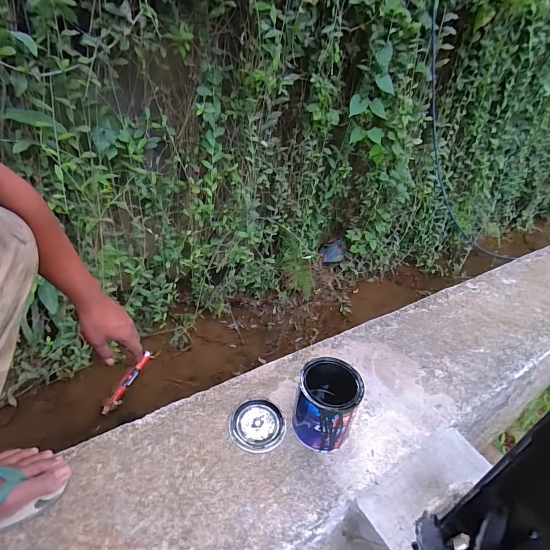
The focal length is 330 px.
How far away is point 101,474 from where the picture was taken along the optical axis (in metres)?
0.523

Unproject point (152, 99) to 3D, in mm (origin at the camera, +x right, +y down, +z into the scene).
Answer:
(-444, -633, 1197)

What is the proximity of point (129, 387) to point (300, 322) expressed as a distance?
0.919m

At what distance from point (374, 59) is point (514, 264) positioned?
108.3 centimetres

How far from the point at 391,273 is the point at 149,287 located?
1.639m

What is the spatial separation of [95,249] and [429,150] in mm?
1915

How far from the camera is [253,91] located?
4.082ft

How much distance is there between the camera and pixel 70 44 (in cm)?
88.1

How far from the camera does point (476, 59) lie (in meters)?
1.830

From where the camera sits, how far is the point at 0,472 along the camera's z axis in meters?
0.475

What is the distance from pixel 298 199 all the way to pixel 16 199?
1483mm

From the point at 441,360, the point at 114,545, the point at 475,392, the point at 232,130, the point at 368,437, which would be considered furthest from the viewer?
the point at 232,130

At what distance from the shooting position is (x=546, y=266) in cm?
124.9

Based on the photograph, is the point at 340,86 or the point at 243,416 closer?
the point at 243,416

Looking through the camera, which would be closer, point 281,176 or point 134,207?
point 134,207

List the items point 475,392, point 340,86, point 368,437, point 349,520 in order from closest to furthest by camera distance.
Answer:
point 349,520 < point 368,437 < point 475,392 < point 340,86

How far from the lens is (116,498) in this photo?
500mm

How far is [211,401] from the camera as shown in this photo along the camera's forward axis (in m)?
0.647

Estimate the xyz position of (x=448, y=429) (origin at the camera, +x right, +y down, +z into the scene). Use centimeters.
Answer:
(34.0, 30.2, 64.9)

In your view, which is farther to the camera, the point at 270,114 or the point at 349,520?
the point at 270,114

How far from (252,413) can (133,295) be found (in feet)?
3.486

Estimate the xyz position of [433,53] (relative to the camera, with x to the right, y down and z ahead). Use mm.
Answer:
(770, -1075, 1608)

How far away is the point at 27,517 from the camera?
463 mm
